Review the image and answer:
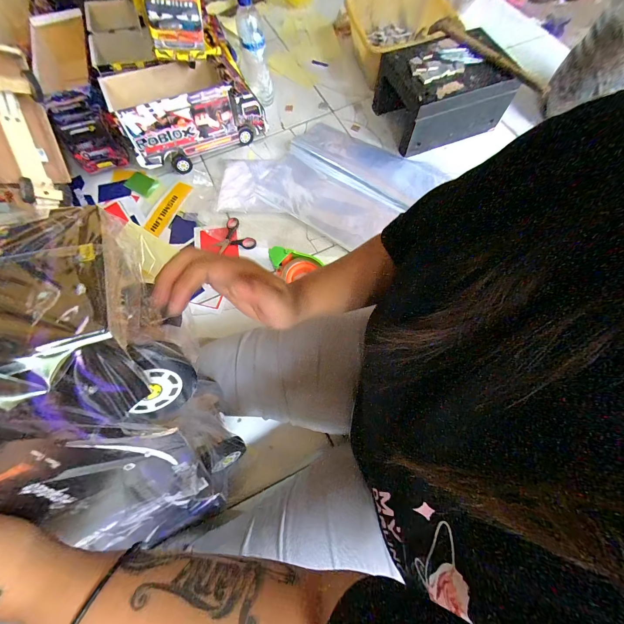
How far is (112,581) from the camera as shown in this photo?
188 millimetres

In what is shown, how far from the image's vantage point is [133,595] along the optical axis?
0.601 ft

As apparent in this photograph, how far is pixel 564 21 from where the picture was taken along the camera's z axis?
3.553ft

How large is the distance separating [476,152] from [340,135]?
1.359 feet

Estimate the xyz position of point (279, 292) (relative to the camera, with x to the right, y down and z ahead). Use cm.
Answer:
(-2.7, -1.6, 22.7)

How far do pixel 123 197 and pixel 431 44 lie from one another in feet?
2.870

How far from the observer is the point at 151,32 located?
1.755 ft

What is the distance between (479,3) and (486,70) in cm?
68.2

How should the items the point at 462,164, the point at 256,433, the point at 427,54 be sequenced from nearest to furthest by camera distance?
the point at 256,433, the point at 427,54, the point at 462,164

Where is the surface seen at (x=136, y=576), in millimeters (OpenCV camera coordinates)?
(-122, 183, 192)

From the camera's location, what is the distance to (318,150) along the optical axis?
72.1 centimetres

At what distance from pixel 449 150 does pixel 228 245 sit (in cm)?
66.8

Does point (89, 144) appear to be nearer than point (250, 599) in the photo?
No

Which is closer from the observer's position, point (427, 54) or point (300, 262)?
point (300, 262)

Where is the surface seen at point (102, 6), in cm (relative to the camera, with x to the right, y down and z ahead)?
(-50.6, -73.8, 67.1)

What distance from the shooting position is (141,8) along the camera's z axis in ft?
1.752

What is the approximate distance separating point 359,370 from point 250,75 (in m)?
0.845

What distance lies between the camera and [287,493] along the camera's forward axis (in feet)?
1.347

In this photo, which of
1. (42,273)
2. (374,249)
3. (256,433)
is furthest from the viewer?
(256,433)

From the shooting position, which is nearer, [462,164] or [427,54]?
[427,54]

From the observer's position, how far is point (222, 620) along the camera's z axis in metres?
0.183

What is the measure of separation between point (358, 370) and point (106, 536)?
0.385 m

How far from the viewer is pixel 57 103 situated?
597 mm
